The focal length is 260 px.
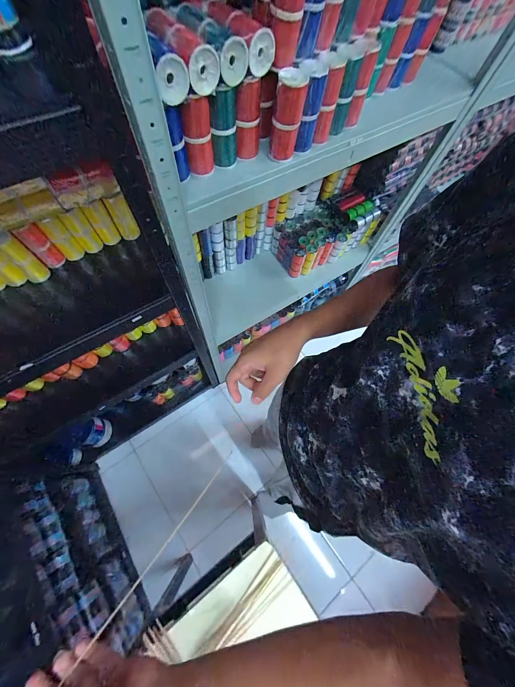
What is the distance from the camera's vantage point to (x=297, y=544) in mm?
1186

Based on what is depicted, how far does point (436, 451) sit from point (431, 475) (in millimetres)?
20

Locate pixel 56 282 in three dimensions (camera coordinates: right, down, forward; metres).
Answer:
(-0.457, -0.139, 0.580)

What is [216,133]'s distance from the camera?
1.259 feet

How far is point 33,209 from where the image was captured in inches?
17.62

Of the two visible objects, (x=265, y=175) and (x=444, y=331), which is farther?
(x=265, y=175)

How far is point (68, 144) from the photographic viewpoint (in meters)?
0.340

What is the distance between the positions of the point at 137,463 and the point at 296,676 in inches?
48.02

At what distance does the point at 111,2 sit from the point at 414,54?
2.044 ft

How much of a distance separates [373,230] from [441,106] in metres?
0.467

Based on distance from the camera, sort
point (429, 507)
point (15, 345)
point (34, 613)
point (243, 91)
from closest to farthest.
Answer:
point (429, 507) → point (243, 91) → point (15, 345) → point (34, 613)

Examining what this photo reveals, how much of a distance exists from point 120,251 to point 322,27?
0.542 meters

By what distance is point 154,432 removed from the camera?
4.285 ft

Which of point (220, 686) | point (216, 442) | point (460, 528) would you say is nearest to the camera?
point (460, 528)

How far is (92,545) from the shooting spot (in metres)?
1.000

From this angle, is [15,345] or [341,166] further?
[15,345]

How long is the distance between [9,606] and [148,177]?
101.6 cm

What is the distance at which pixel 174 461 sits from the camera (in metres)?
1.360

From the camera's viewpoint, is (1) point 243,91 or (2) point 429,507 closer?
(2) point 429,507

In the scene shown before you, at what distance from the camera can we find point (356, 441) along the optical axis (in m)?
0.311

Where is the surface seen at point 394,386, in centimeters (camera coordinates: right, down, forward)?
(13.4, 4.3, 25.4)

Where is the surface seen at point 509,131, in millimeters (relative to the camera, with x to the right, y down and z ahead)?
(1108, -932, 1128)

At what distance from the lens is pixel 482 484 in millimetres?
173
